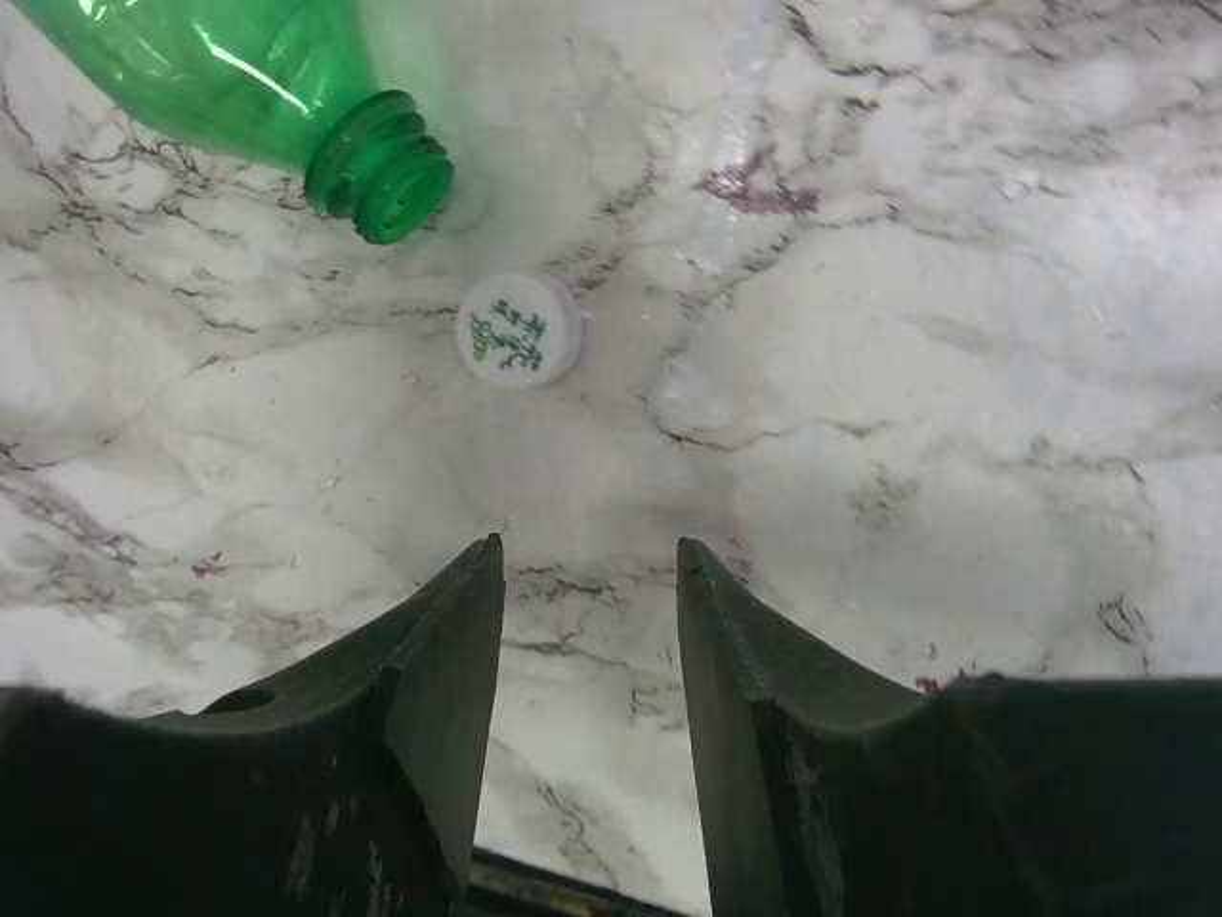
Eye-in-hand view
Give me the signed offset of the bottle from the camera along each of the axes x forward, y right, z up, in cm.
(15.0, -7.2, 7.8)

